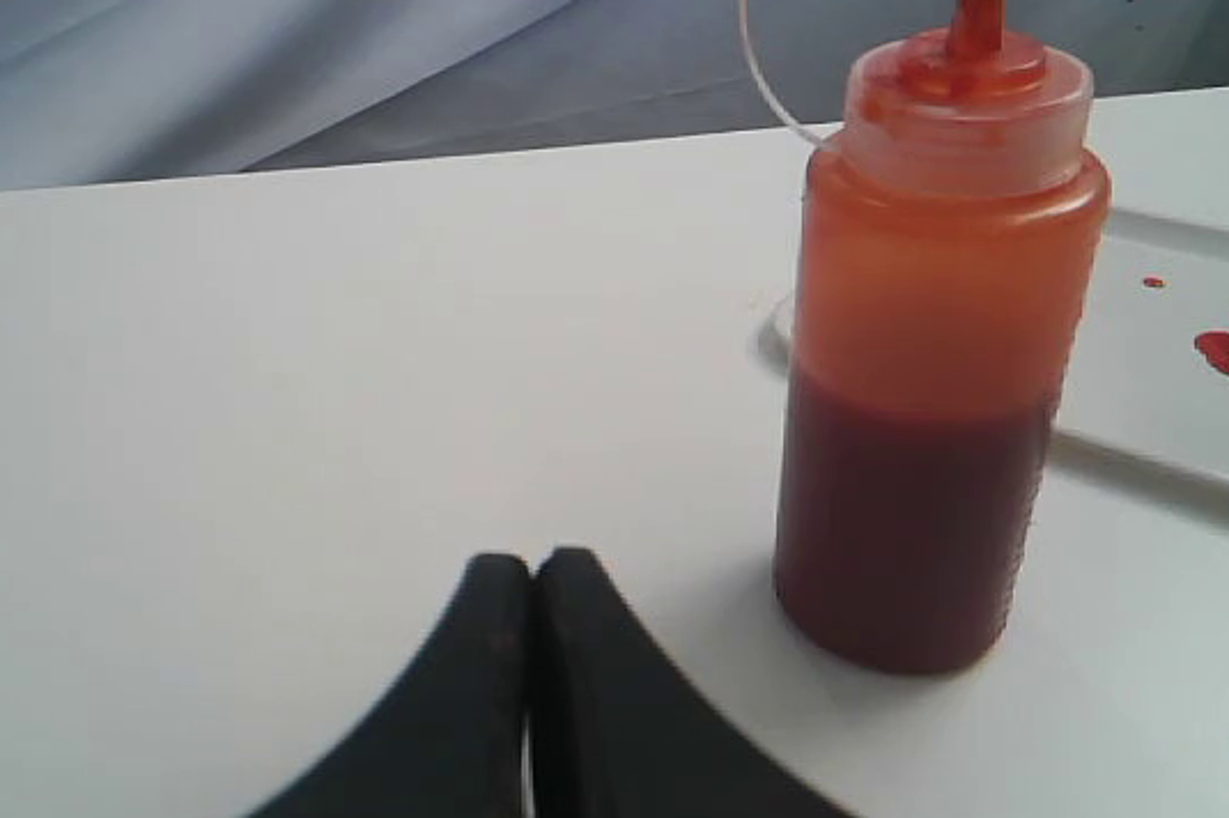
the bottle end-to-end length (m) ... 0.19
